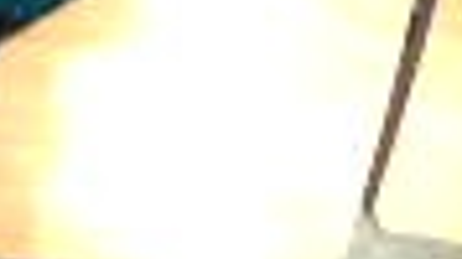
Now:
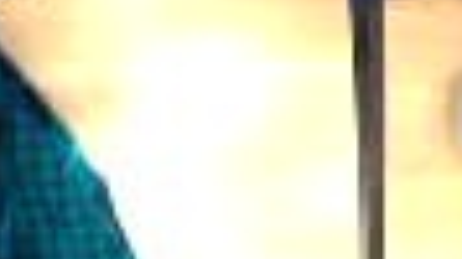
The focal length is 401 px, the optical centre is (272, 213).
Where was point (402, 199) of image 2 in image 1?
[441, 50]
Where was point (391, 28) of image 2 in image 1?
out of view
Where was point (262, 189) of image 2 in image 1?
out of view
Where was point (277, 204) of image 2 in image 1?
out of view
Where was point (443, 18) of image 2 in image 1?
out of view
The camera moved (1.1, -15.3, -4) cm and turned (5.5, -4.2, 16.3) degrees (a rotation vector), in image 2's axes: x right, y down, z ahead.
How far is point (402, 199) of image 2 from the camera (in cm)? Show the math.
Match in image 1: (441, 50)
Lens distortion: too large to triangulate
Estimated depth ≈ 39.8 cm
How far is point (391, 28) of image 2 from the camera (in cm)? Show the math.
Match in image 1: out of view, so can't triangulate
Estimated depth ≈ 37.0 cm
